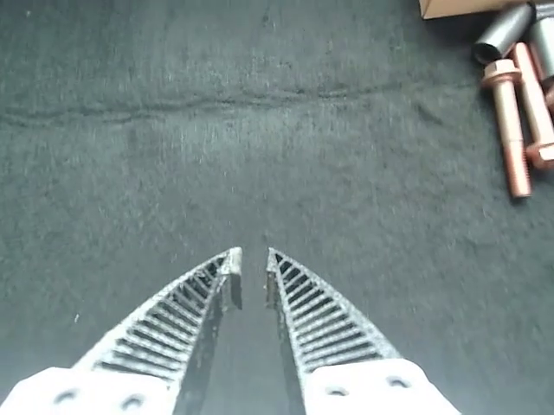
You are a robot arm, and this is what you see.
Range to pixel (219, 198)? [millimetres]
I'd say 219 mm.
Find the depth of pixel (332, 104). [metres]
Somewhere near 0.230 m.
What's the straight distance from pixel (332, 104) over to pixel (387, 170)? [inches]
Estimated: 2.0 in.
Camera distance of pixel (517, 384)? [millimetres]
About 180 mm.
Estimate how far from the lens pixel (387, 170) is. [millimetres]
Depth: 216 mm.
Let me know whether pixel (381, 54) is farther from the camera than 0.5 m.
no
